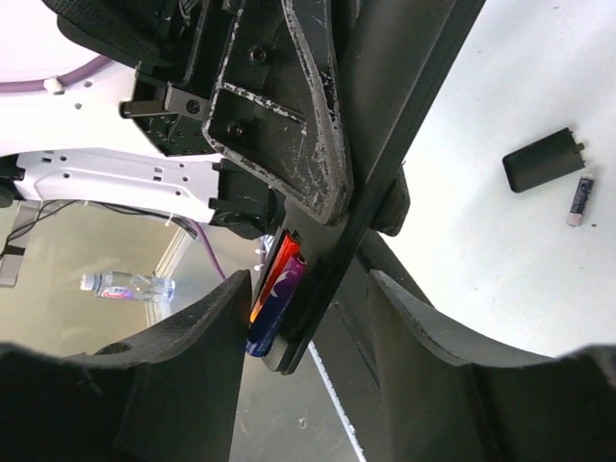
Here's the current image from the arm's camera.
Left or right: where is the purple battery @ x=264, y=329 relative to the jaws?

Looks like left.

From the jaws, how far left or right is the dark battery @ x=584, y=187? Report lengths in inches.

Maybe 8.4in right.

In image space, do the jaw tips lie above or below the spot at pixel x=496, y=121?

The jaw tips appear below the spot at pixel x=496, y=121 in the picture.

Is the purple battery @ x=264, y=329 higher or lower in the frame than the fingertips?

In the frame, the purple battery @ x=264, y=329 appears lower than the fingertips.

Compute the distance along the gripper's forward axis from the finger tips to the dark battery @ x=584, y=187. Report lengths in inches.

5.1in ahead.

